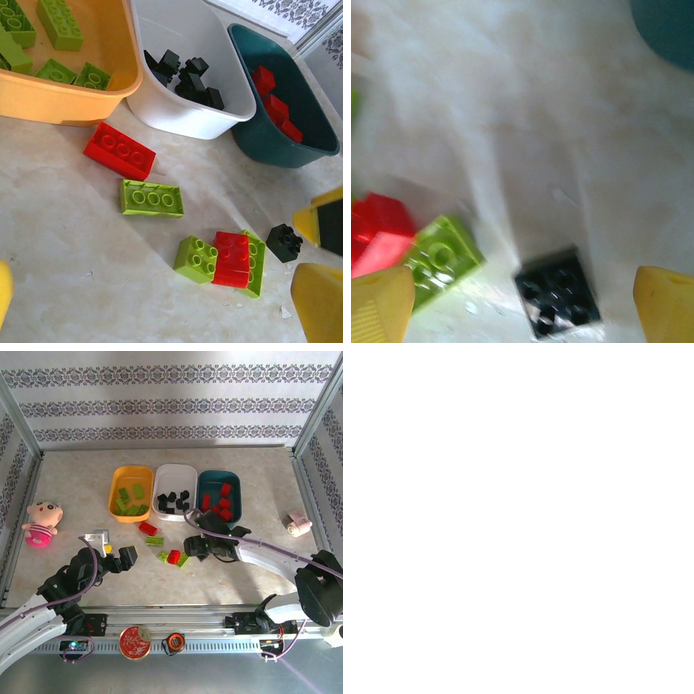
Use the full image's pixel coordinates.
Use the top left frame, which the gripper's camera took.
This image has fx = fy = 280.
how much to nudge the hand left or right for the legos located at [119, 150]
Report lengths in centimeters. 3.1 centimeters left.
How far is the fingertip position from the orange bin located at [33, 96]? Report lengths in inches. 7.3 inches.
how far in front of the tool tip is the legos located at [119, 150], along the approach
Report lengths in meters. 0.182 meters.
